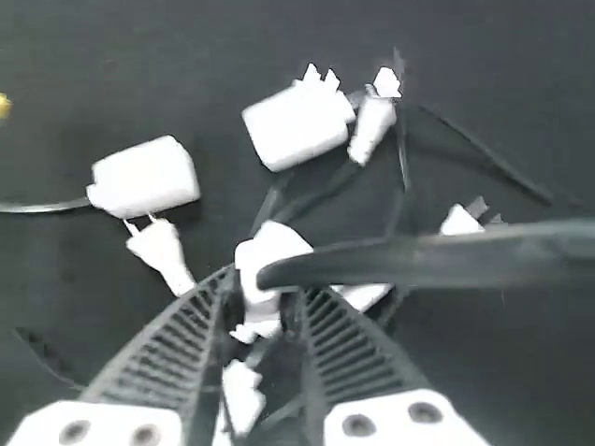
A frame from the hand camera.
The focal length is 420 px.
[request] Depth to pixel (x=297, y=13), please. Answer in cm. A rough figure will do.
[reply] About 28 centimeters
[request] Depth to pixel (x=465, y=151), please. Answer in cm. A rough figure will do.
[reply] About 25 centimeters
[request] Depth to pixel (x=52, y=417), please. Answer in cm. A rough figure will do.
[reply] About 7 centimeters
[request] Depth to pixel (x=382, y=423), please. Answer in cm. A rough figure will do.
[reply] About 7 centimeters
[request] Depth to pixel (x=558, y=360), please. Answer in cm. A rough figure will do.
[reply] About 21 centimeters
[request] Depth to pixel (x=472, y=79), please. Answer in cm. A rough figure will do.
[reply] About 26 centimeters
